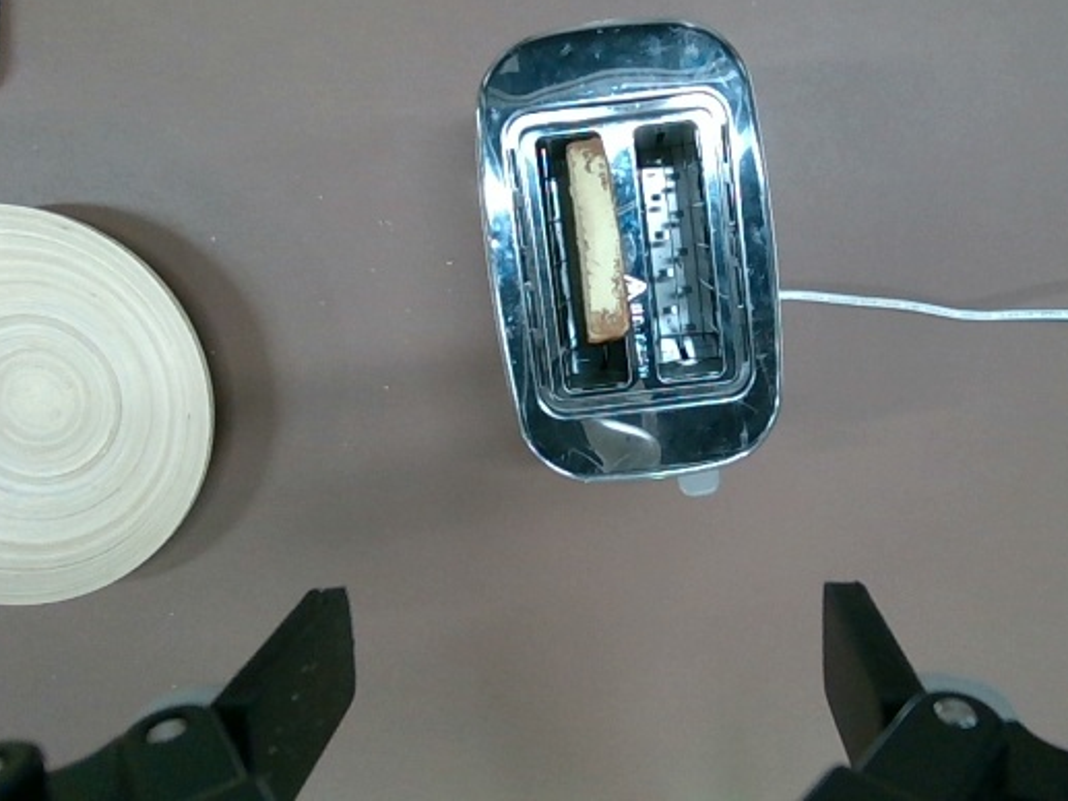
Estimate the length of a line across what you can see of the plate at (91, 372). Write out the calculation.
Physical span ≈ 27.9 cm
Edges: (93, 230), (93, 589)
Span in the image = 589 - 230 = 359 px
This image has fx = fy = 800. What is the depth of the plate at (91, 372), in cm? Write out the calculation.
Depth = focal length × physical span / span in the image = 800 × 27.9 / 359 = 62.2 cm
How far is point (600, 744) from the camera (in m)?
0.66
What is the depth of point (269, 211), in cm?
60.7
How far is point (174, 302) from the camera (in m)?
0.58
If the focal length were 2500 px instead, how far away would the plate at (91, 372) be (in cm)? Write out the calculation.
Depth = focal length × physical span / span in the image = 2500 × 27.9 / 359 = 194.3 cm
